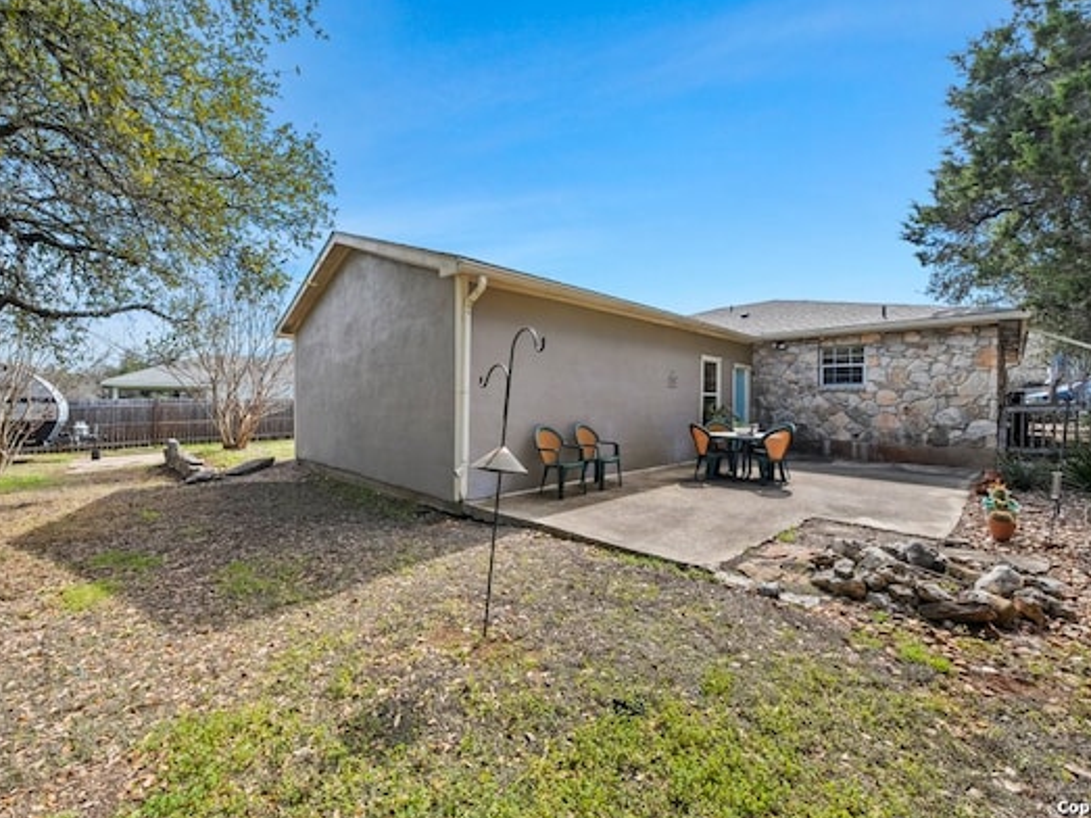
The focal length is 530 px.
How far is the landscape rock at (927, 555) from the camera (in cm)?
411.7
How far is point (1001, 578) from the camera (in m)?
3.60
